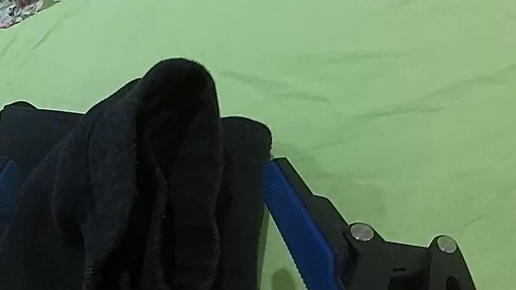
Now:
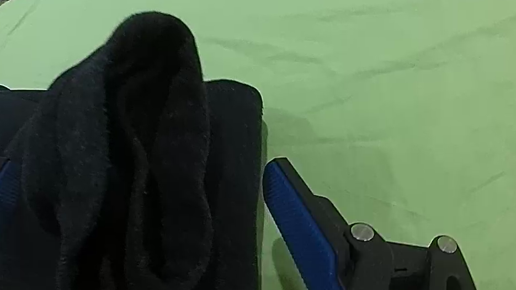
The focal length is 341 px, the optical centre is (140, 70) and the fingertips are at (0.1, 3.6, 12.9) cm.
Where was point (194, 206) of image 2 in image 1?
[205, 229]
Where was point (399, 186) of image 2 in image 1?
[389, 219]
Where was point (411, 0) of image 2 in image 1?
[418, 46]
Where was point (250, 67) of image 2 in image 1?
[262, 102]
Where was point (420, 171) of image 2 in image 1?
[410, 208]
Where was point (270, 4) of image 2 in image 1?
[285, 42]
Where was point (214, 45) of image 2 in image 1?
[229, 78]
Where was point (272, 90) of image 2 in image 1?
[281, 125]
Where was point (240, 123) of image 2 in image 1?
[250, 158]
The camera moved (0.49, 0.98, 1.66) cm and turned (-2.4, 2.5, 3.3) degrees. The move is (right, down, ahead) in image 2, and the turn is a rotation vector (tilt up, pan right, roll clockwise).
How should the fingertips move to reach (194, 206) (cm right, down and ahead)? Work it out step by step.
Same point in image 1: (205, 229)
Lens distortion: too large to triangulate
Depth by eye ≈ 10.6 cm
Right of the camera ≈ 1.8 cm
Down from the camera ≈ 4.5 cm
From the fingertips = (right, down, depth) − fingertips = (1.8, 4.5, 10.6) − (0.1, 3.6, 12.9) = (1.7, 0.9, -2.3) cm
If I closed now, would that point be between the fingertips? yes
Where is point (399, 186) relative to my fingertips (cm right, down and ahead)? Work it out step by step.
Same point in image 1: (389, 219)
Lens distortion: too large to triangulate
Depth by eye ≈ 11.3 cm
Right of the camera ≈ 11.6 cm
Down from the camera ≈ 5.2 cm
From the fingertips = (right, down, depth) − fingertips = (11.6, 5.2, 11.3) − (0.1, 3.6, 12.9) = (11.5, 1.6, -1.6) cm
If I closed now, would that point be between the fingertips? no
